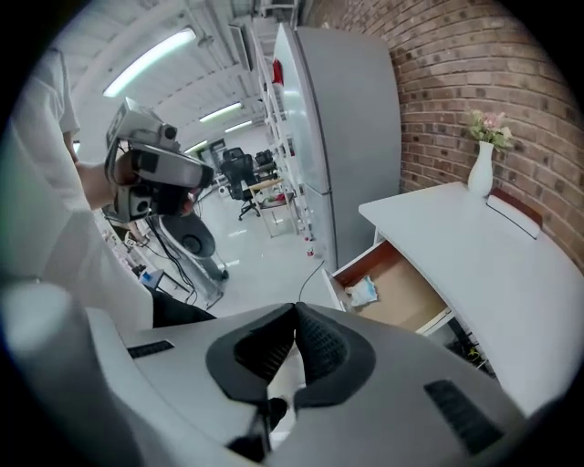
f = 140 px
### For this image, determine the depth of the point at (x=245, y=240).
The point at (x=245, y=240) lies at roughly 1.94 meters from the camera.

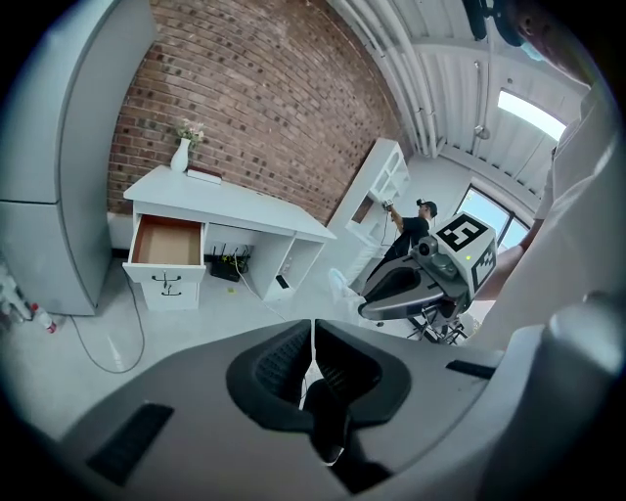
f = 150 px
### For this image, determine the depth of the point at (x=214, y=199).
The point at (x=214, y=199) lies at roughly 0.67 meters from the camera.

